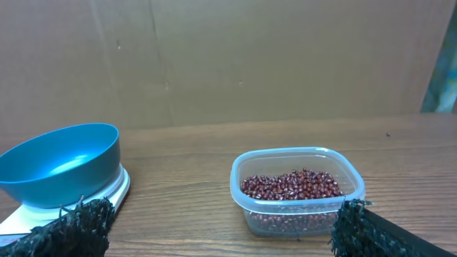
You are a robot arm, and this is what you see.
Which way should I slide the crop box to centre the white scale at [29, 217], left or right?
Left.
To centre the blue bowl at [48, 168] in a zoomed-in view, which direction should the image itself be dragged, left or right?
Right.
